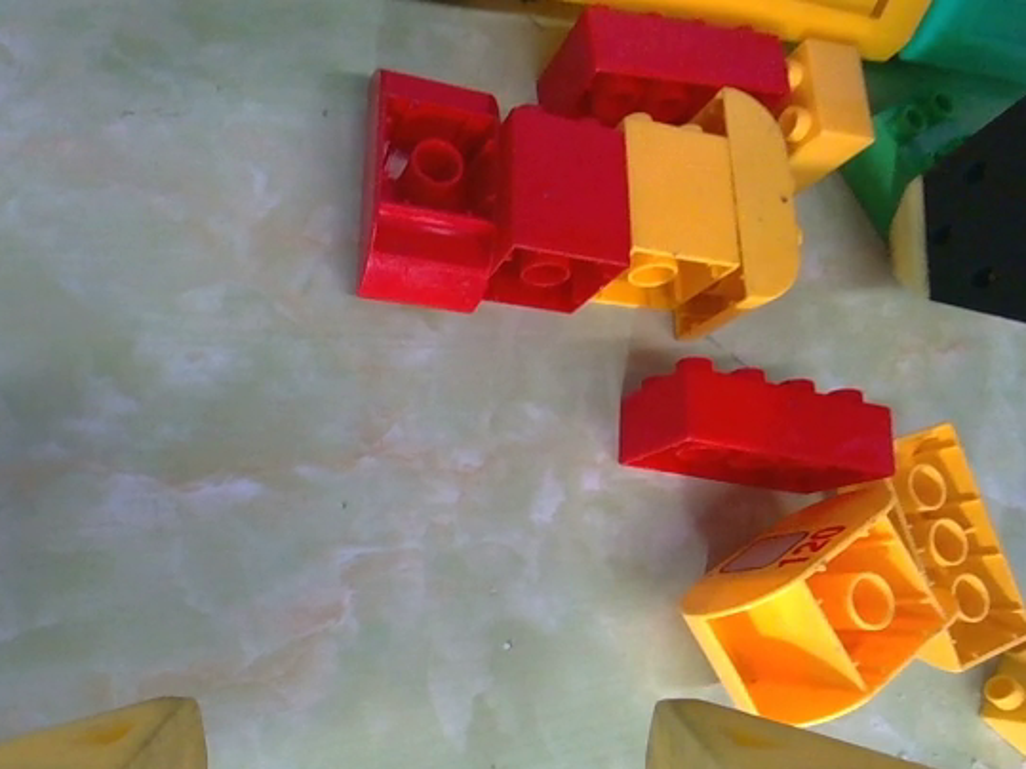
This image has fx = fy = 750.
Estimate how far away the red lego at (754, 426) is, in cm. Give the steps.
Actual size ~ 7.0 cm
Edges: (623, 405), (892, 449)
Size in pixels = sqrt((892 - 623)**2 + (449 - 405)**2) = 273 px
Distance = focal length * actual size / size in pixels = 750 * 7.0 / 273 = 19.2 cm
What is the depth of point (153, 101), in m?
0.191
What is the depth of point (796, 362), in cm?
23.2
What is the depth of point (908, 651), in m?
0.172
